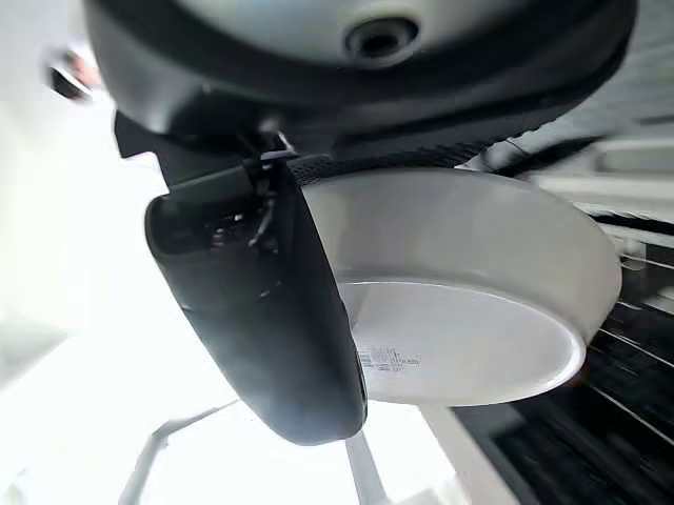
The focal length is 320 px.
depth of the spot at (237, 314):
2.4 in
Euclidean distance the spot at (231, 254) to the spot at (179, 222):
0.5 in
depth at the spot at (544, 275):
4.5 in
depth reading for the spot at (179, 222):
2.4 in
